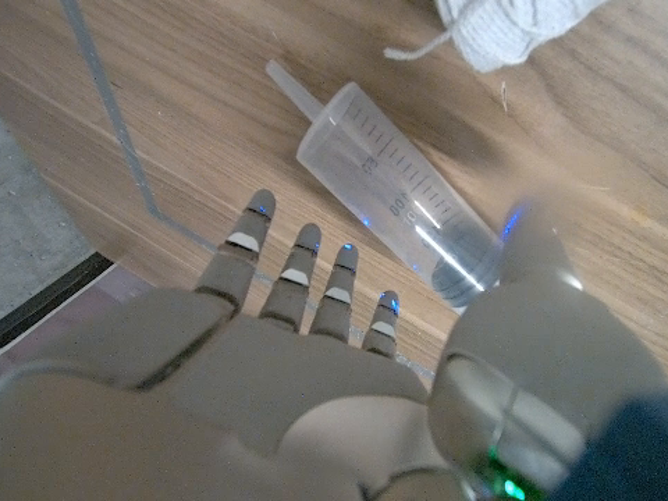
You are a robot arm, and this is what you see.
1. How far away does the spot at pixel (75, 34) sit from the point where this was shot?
0.273 m
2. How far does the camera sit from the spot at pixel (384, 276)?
0.269 m
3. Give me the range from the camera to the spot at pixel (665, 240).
0.137 m
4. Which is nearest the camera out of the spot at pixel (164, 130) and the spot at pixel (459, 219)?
The spot at pixel (459, 219)
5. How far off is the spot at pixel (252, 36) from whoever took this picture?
0.193 m
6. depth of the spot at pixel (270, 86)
0.209 m
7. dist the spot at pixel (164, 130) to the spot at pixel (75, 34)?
0.079 m
